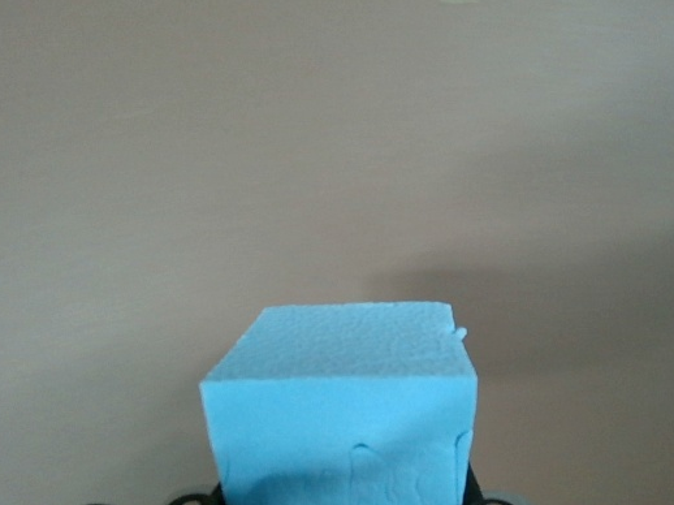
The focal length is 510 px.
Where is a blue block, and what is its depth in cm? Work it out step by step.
Position in the image: (341, 406)
Opposite edges: (214, 450), (469, 450)
Span in the image = 469 − 214 = 255 px
Actual span ≈ 5.6 cm
Distance from the camera = focal length × actual span ÷ span in the image = 510 × 5.6 ÷ 255 = 11.2 cm
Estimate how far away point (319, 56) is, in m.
0.22
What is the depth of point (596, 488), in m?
0.25
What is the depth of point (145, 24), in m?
0.22
